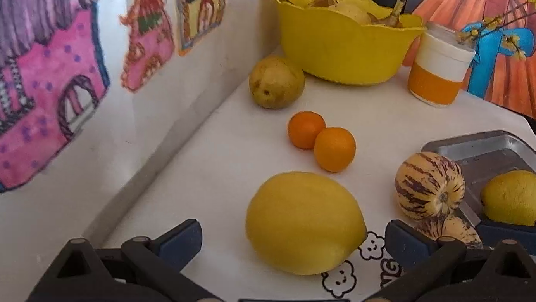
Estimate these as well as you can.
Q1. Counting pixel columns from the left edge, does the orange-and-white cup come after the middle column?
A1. yes

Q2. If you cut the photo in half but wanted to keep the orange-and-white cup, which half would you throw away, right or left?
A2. left

